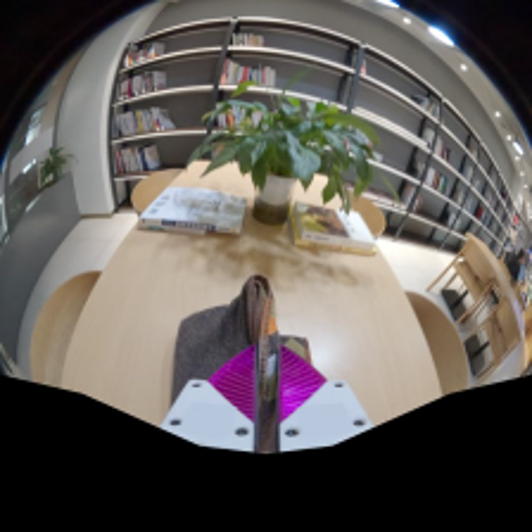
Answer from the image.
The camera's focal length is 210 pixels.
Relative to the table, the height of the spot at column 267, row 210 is 3.6 cm.
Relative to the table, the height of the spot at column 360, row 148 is 25.4 cm.
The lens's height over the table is 28.1 cm.
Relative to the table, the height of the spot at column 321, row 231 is 3.8 cm.
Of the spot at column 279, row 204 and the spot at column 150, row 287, the spot at column 150, row 287 is lower.
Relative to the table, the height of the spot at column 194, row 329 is 3.1 cm.
